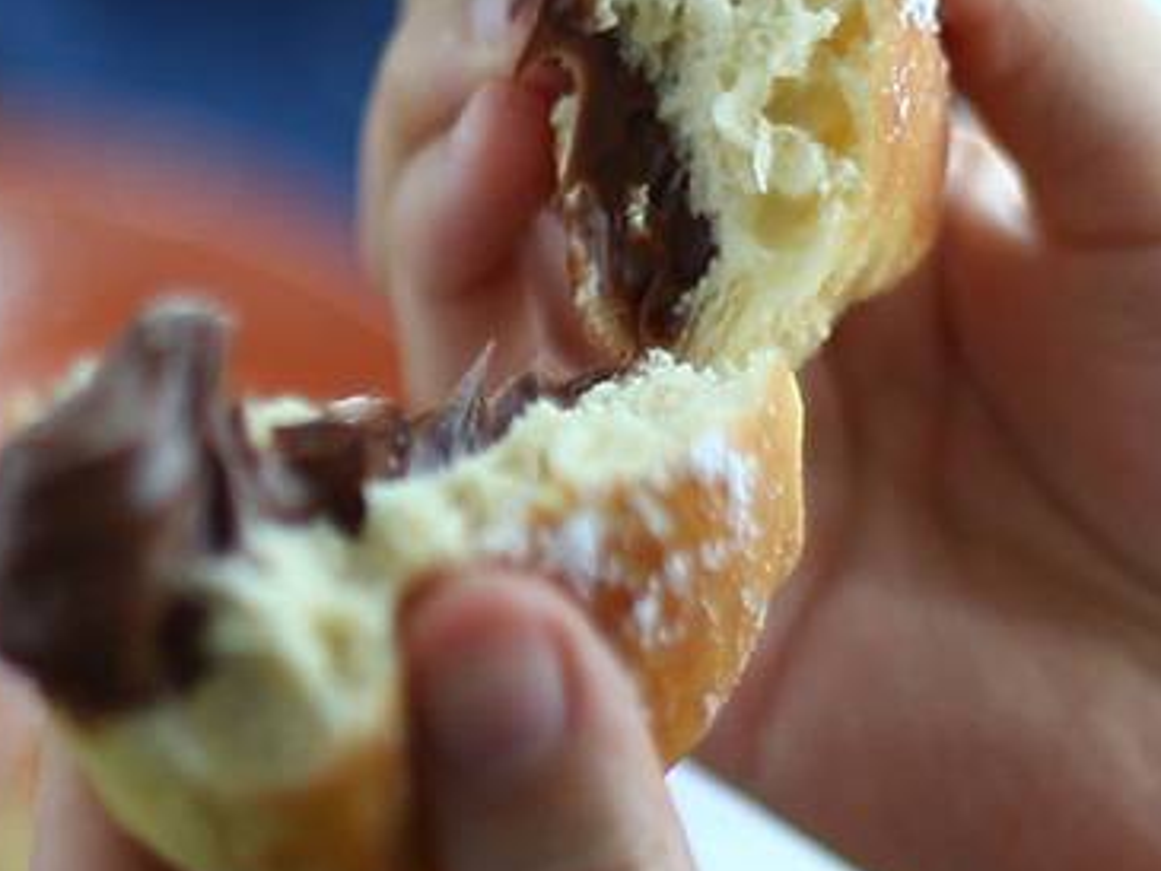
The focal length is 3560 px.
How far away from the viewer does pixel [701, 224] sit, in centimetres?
35.7 centimetres
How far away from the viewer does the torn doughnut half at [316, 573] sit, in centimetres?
29.8 centimetres
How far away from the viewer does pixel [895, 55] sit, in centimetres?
34.6 centimetres
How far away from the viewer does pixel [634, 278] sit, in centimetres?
36.1 centimetres
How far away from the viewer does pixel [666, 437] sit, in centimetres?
32.0 centimetres
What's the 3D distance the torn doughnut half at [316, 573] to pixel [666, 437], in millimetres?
40 millimetres
